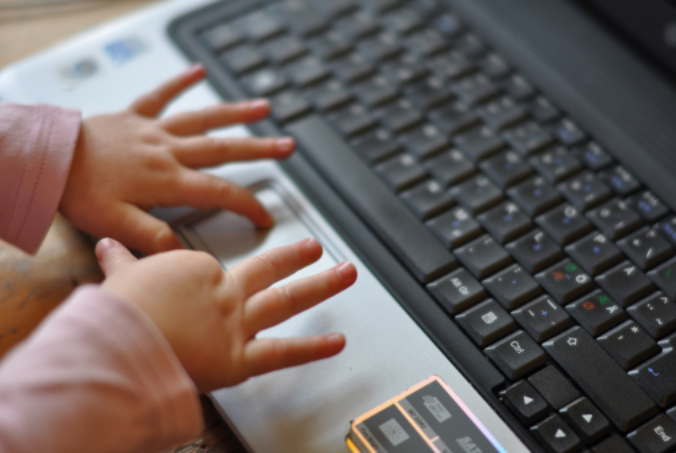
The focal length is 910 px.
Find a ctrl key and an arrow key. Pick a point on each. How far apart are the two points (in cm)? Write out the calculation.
Ctrl key: pixel (516, 355), depth ≈ 28.3 cm
Arrow key: pixel (586, 419), depth ≈ 27.2 cm
Difference across the image ≈ 2.6 cm
Depth difference = 28.3 - 27.2 = 1.1 cm
Straight-line distance = sqrt(difference across the image^2 + depth difference^2) = sqrt(2.6^2 + 1.1^2) = 2.8 cm
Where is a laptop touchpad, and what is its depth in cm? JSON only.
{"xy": [254, 239], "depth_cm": 31.7}
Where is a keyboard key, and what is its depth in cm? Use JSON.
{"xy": [374, 200], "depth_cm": 32.2}
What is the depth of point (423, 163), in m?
0.329
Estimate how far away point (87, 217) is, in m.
0.308
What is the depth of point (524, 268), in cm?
30.2
